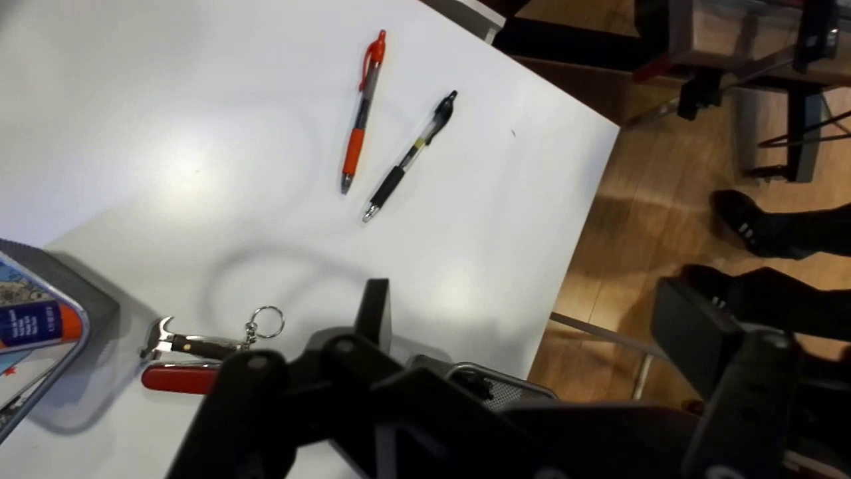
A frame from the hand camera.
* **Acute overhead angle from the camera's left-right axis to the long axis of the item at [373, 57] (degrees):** 77 degrees
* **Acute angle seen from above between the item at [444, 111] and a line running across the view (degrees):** 54 degrees
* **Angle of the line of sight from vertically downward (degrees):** 18 degrees
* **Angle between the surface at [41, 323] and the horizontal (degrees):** 24 degrees
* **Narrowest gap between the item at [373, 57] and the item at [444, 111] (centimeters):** 2.1 cm
